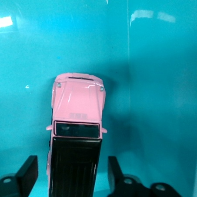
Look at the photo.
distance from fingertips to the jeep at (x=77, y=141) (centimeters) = 3.3
